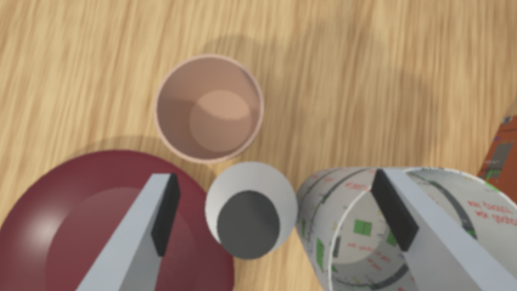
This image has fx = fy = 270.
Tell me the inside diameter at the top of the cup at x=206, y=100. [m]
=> around 0.089m
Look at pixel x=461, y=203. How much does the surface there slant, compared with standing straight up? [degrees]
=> around 1°
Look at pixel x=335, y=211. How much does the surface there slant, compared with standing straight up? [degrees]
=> around 0°
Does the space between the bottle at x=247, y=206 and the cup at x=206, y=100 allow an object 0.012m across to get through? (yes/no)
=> no
